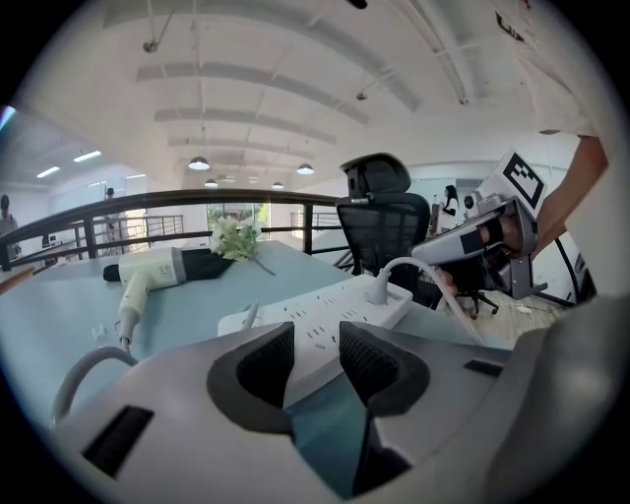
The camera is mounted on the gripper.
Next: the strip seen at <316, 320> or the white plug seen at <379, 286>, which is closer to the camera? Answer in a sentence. Comparing the strip seen at <316, 320> and the white plug seen at <379, 286>, the smaller distance from the camera belongs to the strip.
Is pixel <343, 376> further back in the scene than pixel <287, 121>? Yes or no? No
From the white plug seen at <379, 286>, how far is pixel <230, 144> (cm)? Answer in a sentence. Going straight from the white plug seen at <379, 286> to pixel <230, 144> covers 619 cm.
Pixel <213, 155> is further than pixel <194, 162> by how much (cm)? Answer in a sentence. Relative to pixel <194, 162>, pixel <213, 155> is further back by 177 cm.
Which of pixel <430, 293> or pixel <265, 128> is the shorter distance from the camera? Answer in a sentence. Depth-wise, of pixel <430, 293> and pixel <265, 128>, the nearer is pixel <430, 293>.
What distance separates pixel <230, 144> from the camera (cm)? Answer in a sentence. In camera coordinates, pixel <230, 144> has a depth of 405 cm.
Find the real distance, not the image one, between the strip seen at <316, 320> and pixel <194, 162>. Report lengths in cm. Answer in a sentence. The straight-line distance between the strip seen at <316, 320> and pixel <194, 162> is 439 cm.
